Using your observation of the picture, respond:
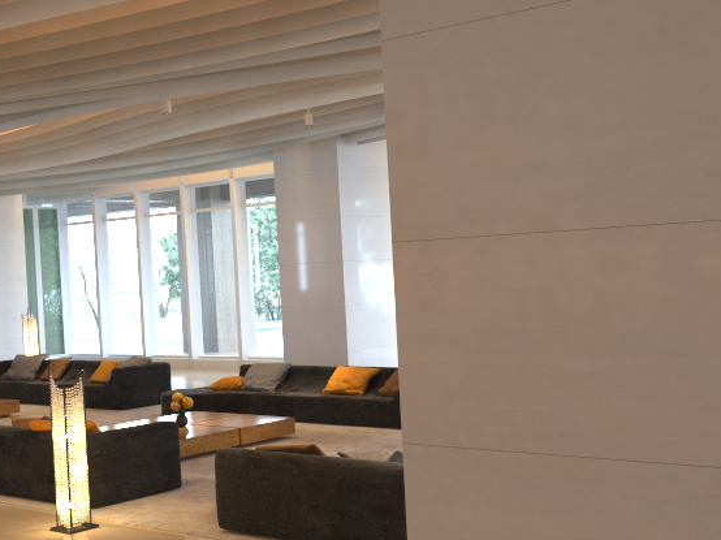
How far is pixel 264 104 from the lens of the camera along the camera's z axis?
12.5 metres

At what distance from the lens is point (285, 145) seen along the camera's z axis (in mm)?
15998

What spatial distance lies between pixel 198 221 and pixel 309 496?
588 inches

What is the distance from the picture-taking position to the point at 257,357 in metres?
20.9

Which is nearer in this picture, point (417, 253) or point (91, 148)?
point (417, 253)

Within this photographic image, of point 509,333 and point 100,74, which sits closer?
point 509,333

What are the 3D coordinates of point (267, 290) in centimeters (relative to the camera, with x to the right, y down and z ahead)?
(-167, 38, 2076)

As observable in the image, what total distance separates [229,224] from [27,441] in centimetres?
1206

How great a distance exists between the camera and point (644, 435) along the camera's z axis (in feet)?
9.99

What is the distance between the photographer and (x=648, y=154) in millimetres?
3010

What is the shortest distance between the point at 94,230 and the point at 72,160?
7097mm

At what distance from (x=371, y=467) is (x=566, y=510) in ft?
12.9

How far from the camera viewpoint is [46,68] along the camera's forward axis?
10.1 metres

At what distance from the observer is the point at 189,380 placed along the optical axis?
1963cm

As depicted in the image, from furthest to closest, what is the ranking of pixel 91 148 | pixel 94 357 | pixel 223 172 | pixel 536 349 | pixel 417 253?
pixel 94 357
pixel 223 172
pixel 91 148
pixel 417 253
pixel 536 349

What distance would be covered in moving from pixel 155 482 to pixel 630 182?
23.3 feet

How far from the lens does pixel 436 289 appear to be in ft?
11.4

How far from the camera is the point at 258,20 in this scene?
8.60 m

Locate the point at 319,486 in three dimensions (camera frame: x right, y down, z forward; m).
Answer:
(-0.26, 1.37, 7.33)

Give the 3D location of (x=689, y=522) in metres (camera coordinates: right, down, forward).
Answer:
(0.85, 0.65, 2.97)

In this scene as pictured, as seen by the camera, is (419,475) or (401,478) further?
(401,478)

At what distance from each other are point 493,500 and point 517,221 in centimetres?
82

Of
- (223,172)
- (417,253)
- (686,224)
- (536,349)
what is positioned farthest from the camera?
(223,172)
